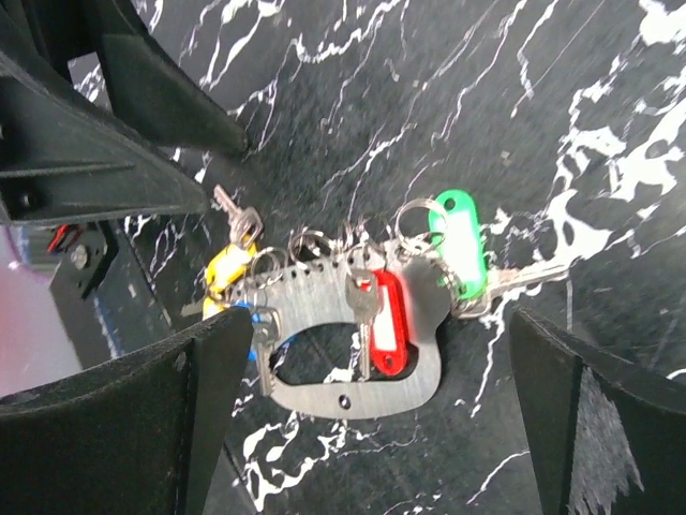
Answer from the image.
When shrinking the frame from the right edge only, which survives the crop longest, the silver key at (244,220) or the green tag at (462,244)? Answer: the silver key
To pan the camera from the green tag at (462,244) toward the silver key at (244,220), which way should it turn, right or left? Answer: left
